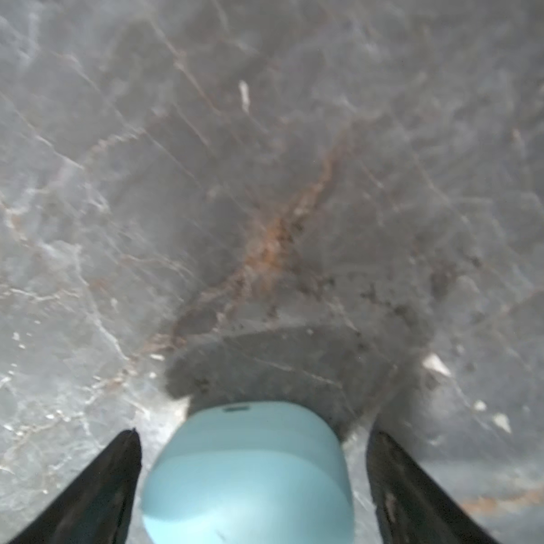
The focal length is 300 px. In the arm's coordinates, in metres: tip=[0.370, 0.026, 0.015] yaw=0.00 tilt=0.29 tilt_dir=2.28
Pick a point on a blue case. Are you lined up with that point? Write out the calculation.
Blue case: pixel (246, 470)
Spot straight below the gripper: (260, 446)
Gap right in the image ≈ -0.001 m
Gap up in the image ≈ 0.008 m (measured parallel to the ground, though from here the point appears below the landing spot)
Image right, in the arm's axes = (cos(yaw), sin(yaw)) = (cos(0.00), sin(0.00)) = (1.000, 0.000)
Image up, in the arm's axes = (-sin(yaw), cos(yaw)) = (0.000, 1.000)
Move = gap right · image right + gap up · image up = -0.001 · (1.000, 0.000) + 0.008 · (0.000, 1.000) = (-0.001, 0.008) m
New position = tip + move = (0.370, 0.026) + (-0.001, 0.008) = (0.369, 0.034) m
Length of the move = √((-0.001)² + 0.008²) = 0.008 m
Lined up (within 0.02 m)? 0.008 < 0.02, so yes
